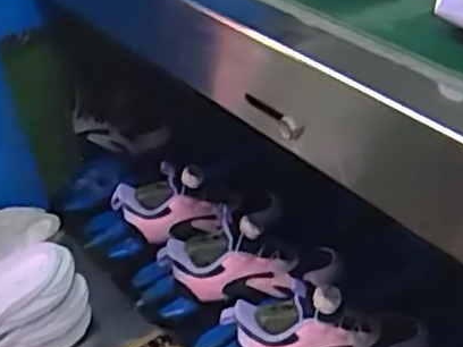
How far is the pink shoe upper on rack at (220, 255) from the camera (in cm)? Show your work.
Edge pixels: (159, 255), (297, 255)
Actual size ≈ 15.8 cm
Size in pixels = 297 − 159 = 138 px
Focal length ≈ 740 px
Distance = focal length × actual size / size in pixels = 740 × 15.8 / 138 = 84.7 cm
